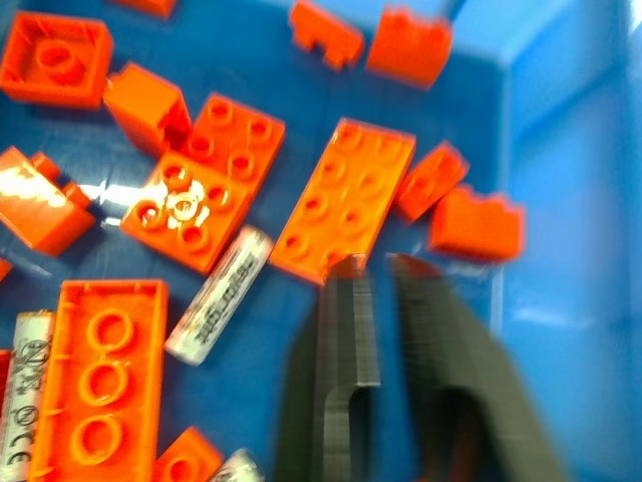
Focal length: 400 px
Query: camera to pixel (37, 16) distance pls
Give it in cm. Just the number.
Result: 14.4
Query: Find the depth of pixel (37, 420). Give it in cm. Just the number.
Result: 10.6
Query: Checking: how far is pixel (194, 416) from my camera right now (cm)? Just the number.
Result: 12.7
